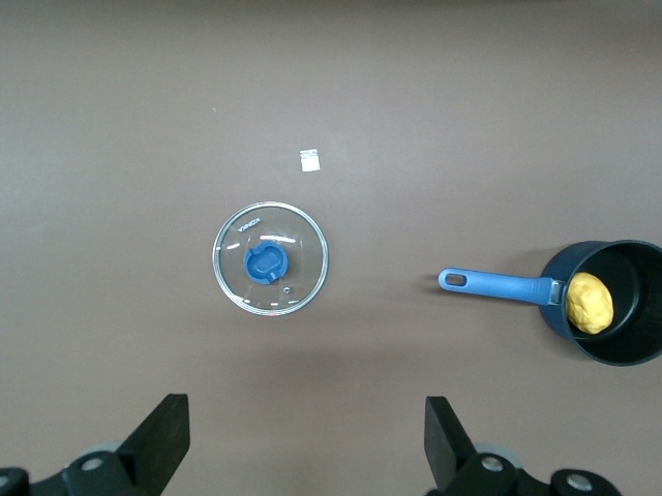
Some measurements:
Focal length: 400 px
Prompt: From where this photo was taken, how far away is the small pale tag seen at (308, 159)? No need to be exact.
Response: about 23 in

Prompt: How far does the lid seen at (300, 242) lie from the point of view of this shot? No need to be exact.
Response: about 24 in

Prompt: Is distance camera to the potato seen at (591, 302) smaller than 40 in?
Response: yes

